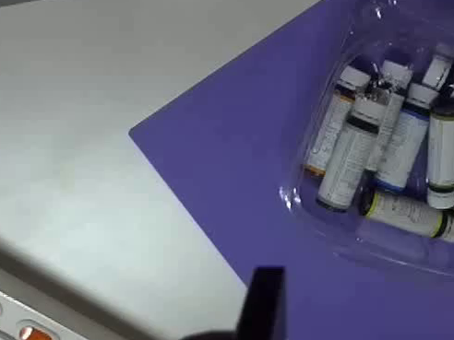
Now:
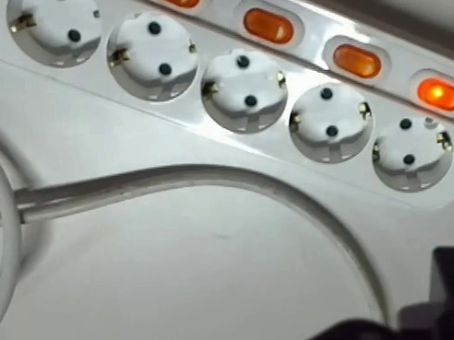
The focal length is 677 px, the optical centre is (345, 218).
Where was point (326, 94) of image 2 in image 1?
out of view
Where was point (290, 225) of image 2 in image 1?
out of view
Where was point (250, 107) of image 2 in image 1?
out of view
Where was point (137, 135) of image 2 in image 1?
out of view
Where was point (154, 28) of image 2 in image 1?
out of view
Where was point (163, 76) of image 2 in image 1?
out of view
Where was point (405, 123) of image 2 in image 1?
out of view
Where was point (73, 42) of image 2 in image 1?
out of view
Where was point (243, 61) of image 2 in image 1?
out of view
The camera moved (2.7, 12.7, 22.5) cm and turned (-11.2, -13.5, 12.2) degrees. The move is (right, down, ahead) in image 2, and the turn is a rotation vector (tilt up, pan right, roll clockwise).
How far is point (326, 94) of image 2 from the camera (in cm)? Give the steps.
In image 1: out of view, so can't triangulate
Depth by eye ≈ 32.5 cm
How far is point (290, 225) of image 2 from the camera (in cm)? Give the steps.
In image 1: out of view, so can't triangulate
Depth by eye ≈ 37.8 cm
